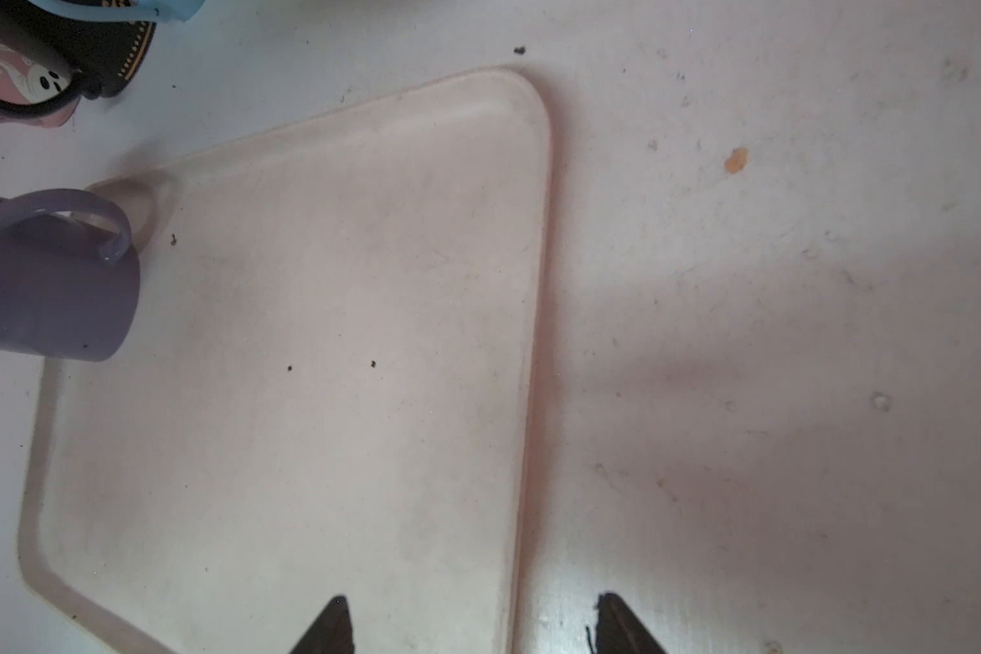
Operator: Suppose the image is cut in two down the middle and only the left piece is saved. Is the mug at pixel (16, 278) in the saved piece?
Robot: Yes.
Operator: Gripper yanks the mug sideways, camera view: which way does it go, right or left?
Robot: Right.
